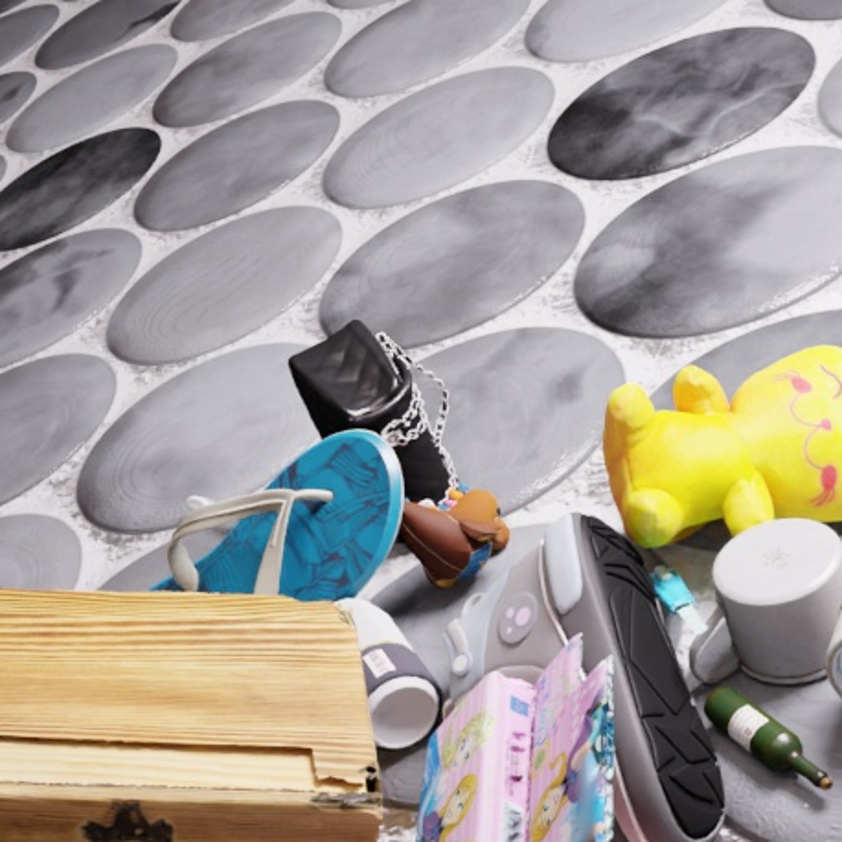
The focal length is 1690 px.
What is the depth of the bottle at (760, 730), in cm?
99.8
